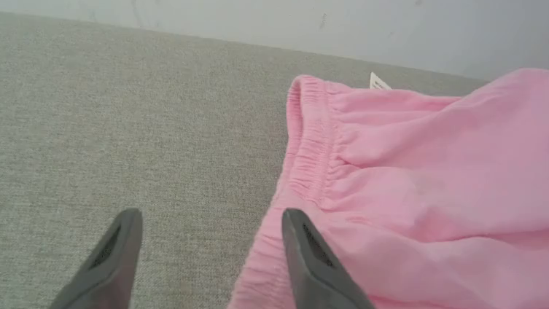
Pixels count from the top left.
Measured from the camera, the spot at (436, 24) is 57.5 cm away.
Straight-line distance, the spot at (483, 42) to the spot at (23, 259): 66.9 cm.
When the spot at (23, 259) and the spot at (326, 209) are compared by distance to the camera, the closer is the spot at (23, 259).
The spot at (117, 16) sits 49.6 cm from the camera.
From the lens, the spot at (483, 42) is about 60.5 cm away.
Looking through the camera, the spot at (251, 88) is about 29.1 cm away.
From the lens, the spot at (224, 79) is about 29.8 cm away.
